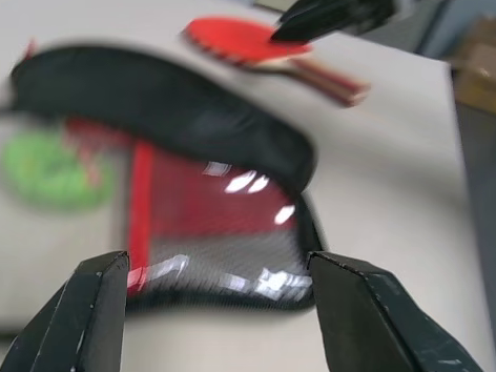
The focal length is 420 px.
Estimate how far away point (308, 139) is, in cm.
35.4
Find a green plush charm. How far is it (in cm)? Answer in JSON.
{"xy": [52, 174], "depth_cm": 24.9}
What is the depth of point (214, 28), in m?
0.53
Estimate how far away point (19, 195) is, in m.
0.25
